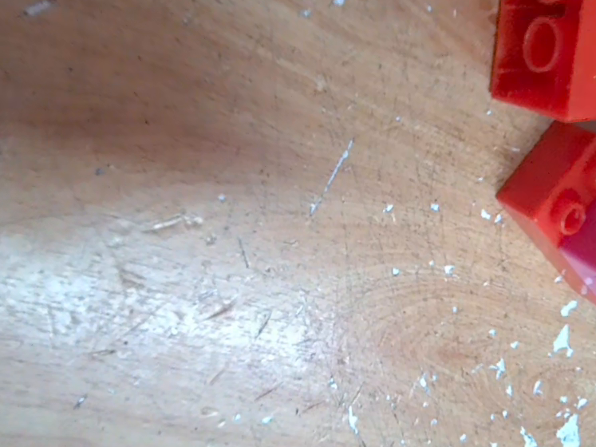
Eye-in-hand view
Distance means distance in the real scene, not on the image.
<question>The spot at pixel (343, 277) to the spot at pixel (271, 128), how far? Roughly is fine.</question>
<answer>5 cm</answer>
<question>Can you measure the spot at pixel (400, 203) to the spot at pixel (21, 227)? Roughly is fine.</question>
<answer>10 cm</answer>
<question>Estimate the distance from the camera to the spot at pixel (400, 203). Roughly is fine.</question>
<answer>16 cm</answer>
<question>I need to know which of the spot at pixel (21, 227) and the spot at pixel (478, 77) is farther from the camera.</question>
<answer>the spot at pixel (478, 77)</answer>
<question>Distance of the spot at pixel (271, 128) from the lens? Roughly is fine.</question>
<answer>13 cm</answer>
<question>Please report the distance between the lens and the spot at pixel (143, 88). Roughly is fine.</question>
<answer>12 cm</answer>
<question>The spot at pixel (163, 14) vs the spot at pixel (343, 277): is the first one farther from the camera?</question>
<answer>no</answer>
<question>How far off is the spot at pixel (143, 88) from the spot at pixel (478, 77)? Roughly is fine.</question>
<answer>9 cm</answer>
